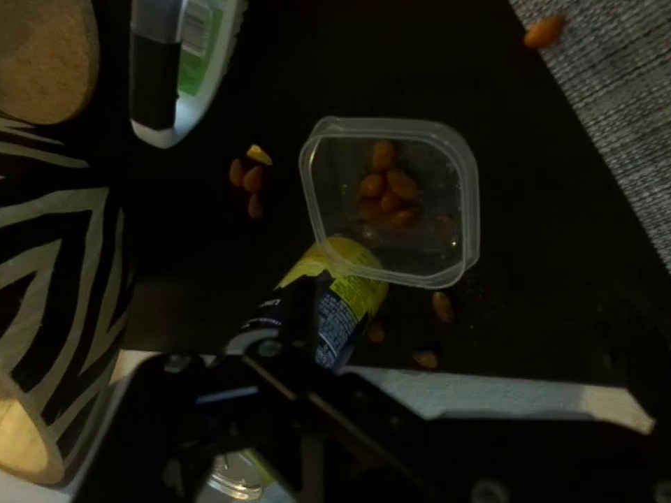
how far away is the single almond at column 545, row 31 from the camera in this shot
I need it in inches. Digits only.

7.8

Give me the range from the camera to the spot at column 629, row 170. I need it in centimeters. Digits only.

21.6

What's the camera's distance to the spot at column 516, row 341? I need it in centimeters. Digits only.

30.0

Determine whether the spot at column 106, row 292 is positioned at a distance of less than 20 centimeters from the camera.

Nope

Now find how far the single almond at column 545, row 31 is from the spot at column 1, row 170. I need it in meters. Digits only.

0.299

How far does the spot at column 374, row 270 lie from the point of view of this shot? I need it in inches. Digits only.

11.4

